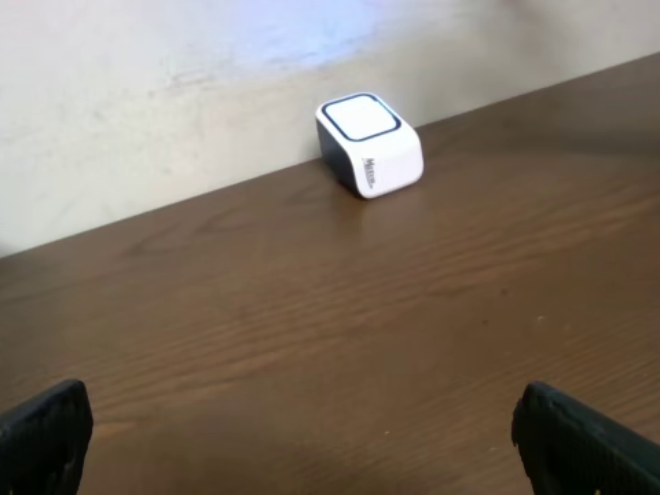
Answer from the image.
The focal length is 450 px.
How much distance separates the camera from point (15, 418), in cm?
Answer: 7.4
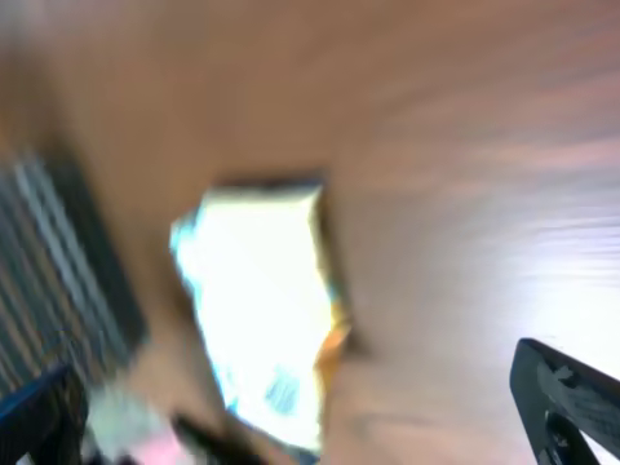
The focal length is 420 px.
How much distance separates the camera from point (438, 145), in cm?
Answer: 22.2
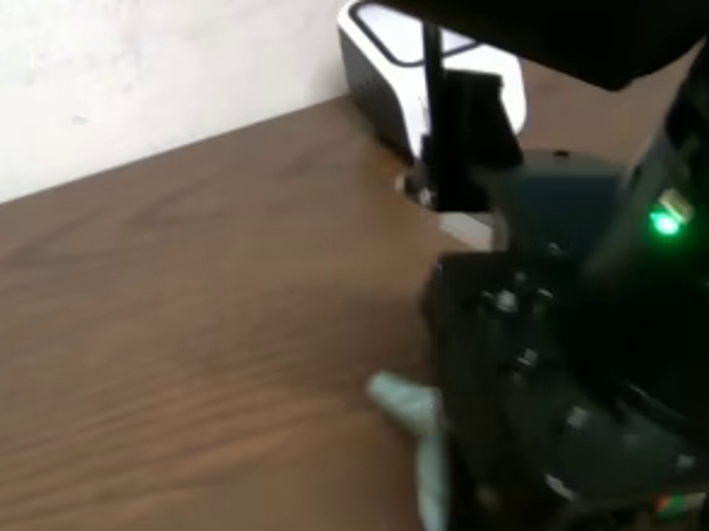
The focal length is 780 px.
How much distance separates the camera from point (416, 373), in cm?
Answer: 35.2
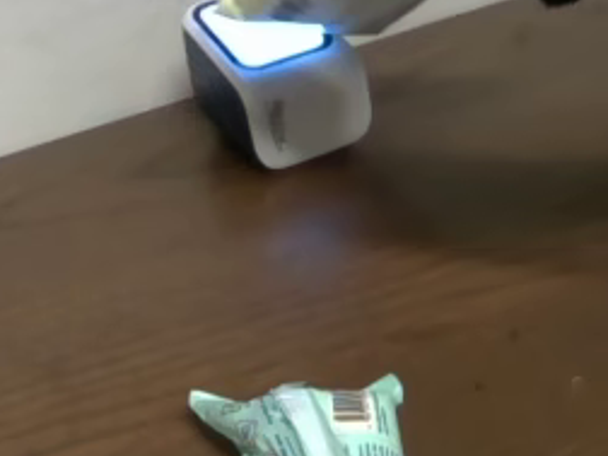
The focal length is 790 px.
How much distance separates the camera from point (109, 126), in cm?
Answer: 59.2
